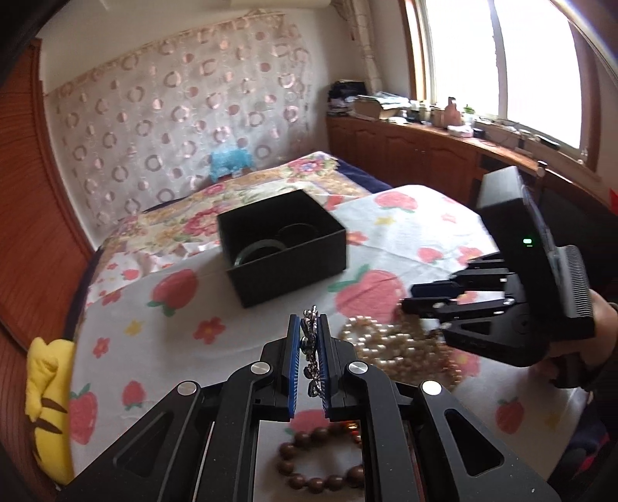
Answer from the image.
Which sits in front relative to the camera, the surface at [354, 311] or the black open box near [286, 239]? Answer in a sentence.
Answer:
It looks like the surface at [354, 311] is nearer.
What depth does the camera see the surface at [290, 133] at? Roughly is fine. Tell me briefly.
Answer:
1.9 metres or so.
At what distance from the camera does the surface at [322, 132] appear? Roughly is fine. Answer in a sentence.
Answer:
The surface at [322, 132] sits about 2.1 metres away.
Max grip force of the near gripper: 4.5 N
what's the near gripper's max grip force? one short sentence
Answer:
The near gripper's max grip force is 4.5 N.
I'm trying to tell which is farther from the camera, the surface at [461, 118] or the surface at [152, 135]. Tell me briefly.
Answer:
Probably the surface at [152, 135].
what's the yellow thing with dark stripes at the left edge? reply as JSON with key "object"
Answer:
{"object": "plush toy"}
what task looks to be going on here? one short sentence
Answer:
Beaded jewelry is being picked up, probably to go in the open black box.
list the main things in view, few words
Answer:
black box, bead strands, strawberry-print cloth, bed, curtain, wood cabinets, window
